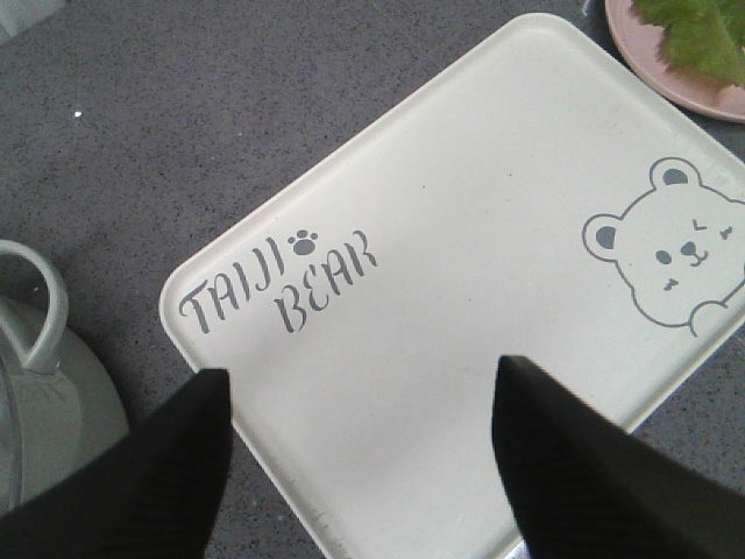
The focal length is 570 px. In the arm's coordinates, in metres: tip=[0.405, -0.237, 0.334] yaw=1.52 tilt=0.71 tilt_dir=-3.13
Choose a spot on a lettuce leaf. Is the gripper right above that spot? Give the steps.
Lettuce leaf: pixel (704, 29)
Going straight down, the gripper lands at: (369, 433)
Error right in the picture ≈ 0.249 m
Error up in the picture ≈ 0.290 m
Picture right, in the arm's axes = (cos(yaw), sin(yaw)) = (cos(1.52), sin(1.52)) = (0.051, 0.999)
Picture up, in the arm's axes = (-sin(yaw), cos(yaw)) = (-0.999, 0.051)
Move = error right × picture right + error up × picture up = 0.249 × (0.051, 0.999) + 0.290 × (-0.999, 0.051) = (-0.277, 0.264) m
Goal = tip + move = (0.405, -0.237) + (-0.277, 0.264) = (0.128, 0.027) m
Length of the move = √((-0.277)² + 0.264²) = 0.383 m
Lined up (within 0.02 m)? 0.383 ≥ 0.02, so no
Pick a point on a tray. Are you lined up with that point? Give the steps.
Tray: pixel (533, 210)
Going straight down, the gripper lands at: (369, 433)
Error right in the picture ≈ 0.115 m
Error up in the picture ≈ 0.152 m
Picture right, in the arm's axes = (cos(yaw), sin(yaw)) = (cos(1.52), sin(1.52)) = (0.051, 0.999)
Picture up, in the arm's axes = (-sin(yaw), cos(yaw)) = (-0.999, 0.051)
Move = error right × picture right + error up × picture up = 0.115 × (0.051, 0.999) + 0.152 × (-0.999, 0.051) = (-0.146, 0.123) m
Goal = tip + move = (0.405, -0.237) + (-0.146, 0.123) = (0.259, -0.114) m
Length of the move = √((-0.146)² + 0.123²) = 0.191 m
Lined up (within 0.02 m)? 0.191 ≥ 0.02, so no
